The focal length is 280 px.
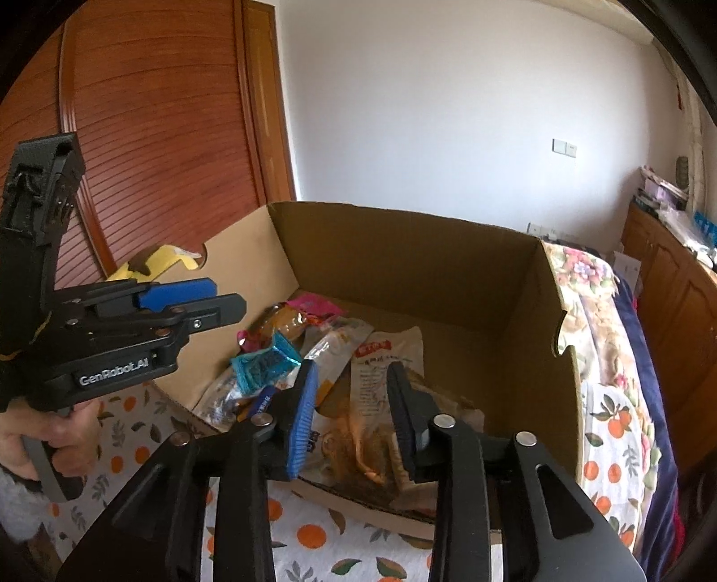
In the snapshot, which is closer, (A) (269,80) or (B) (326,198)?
(A) (269,80)

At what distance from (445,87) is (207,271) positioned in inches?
68.45

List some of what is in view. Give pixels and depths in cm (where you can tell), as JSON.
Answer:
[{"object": "white printed pouch", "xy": [384, 363]}, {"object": "orange-print cloth", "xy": [313, 532], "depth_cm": 14.2}, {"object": "pink packet", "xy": [313, 306], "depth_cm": 30.9}, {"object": "open cardboard box", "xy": [403, 263], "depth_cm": 27.8}, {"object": "brownish clear packet", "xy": [358, 443]}, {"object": "wooden door", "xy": [157, 134], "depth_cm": 55.4}]

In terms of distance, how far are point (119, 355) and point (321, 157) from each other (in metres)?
2.093

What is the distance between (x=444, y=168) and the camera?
157.7 centimetres

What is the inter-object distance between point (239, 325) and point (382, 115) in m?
1.756

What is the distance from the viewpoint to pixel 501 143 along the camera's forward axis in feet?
4.289

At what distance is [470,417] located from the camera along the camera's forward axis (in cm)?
17.4

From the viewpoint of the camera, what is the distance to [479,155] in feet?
4.661

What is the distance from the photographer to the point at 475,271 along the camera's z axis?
0.806 ft

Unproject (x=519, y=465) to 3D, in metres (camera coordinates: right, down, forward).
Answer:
(0.046, 0.046, 0.054)

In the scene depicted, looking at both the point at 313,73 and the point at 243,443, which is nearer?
the point at 243,443

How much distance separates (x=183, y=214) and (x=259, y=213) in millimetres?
642

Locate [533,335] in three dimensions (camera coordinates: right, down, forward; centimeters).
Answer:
(13.5, 2.9, 17.1)

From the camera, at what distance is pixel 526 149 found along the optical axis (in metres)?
1.250

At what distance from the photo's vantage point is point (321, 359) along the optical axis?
9.95 inches

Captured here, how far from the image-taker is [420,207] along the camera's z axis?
5.951 feet

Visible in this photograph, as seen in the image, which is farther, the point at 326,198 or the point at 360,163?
the point at 326,198
